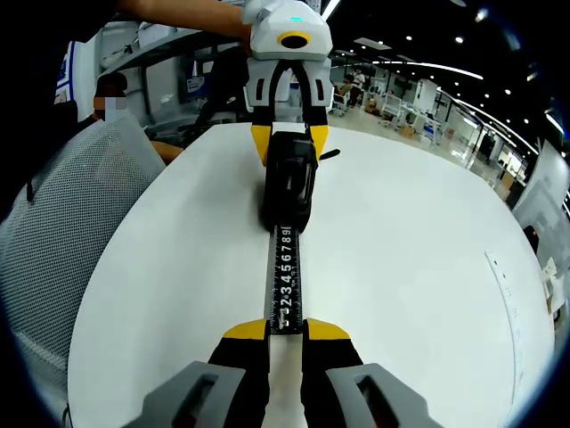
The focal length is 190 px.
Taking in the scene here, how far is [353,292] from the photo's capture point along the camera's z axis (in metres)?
0.150

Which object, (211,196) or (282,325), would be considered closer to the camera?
(282,325)

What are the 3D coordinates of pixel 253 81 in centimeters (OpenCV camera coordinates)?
(-3.7, -15.6, 15.5)

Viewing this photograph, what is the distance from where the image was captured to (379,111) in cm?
369.0

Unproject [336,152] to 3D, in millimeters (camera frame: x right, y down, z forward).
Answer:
(93, -143, 334)

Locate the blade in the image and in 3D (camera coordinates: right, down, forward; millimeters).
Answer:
(285, 279), at (-2, 41, 144)

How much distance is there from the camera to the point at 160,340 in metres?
0.105

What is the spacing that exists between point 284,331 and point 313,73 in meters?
0.246

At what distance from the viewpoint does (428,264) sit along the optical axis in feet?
0.566

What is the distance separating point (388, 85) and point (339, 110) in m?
2.122

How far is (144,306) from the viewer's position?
121mm

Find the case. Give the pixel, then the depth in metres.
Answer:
(290,186), 0.157 metres

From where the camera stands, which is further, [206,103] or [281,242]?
[206,103]

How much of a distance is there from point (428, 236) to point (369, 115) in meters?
5.036

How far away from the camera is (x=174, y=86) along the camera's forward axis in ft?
5.226

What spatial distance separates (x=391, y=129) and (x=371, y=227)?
4.430 metres

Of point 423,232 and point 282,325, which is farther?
point 423,232

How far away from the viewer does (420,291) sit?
150mm

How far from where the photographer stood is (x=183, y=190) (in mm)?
236
